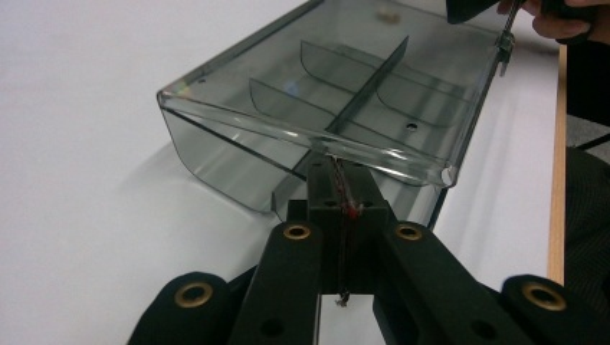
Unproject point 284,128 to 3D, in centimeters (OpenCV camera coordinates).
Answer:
(-0.8, -1.7, 12.0)

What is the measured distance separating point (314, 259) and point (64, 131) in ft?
0.638

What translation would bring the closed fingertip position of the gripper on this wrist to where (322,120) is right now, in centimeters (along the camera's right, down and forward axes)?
(0.2, -4.1, 8.8)

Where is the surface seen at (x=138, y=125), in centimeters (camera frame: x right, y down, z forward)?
(-10.3, -2.9, 19.2)

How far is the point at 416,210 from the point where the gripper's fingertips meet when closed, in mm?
63

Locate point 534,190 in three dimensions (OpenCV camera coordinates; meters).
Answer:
(0.133, 0.010, 0.180)

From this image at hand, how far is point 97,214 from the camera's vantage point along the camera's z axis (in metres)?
0.150

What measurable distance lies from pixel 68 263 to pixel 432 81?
252 mm

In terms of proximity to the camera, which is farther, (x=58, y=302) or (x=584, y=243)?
(x=584, y=243)

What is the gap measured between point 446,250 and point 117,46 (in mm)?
284

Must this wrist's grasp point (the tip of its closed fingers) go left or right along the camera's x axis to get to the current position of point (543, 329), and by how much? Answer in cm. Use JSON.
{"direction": "right", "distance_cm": 2.8}

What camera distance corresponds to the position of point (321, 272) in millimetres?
63

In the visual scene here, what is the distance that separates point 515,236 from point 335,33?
198 mm

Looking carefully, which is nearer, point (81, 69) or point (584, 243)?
point (584, 243)

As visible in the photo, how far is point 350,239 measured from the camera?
0.078 meters

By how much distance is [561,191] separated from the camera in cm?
18.1

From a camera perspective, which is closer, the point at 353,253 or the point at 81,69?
the point at 353,253

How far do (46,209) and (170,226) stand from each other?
0.203 ft

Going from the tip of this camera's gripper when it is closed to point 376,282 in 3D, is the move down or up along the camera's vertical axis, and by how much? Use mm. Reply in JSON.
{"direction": "down", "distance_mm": 21}

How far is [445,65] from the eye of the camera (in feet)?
0.777

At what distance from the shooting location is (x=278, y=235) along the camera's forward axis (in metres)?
0.072

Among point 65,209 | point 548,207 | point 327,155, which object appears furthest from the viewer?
point 548,207

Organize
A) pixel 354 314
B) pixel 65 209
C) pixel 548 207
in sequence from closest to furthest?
pixel 354 314 → pixel 65 209 → pixel 548 207

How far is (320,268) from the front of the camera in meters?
0.061

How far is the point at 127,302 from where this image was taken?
12.5cm

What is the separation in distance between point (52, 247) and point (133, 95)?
4.44 inches

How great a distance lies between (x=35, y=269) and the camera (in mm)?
131
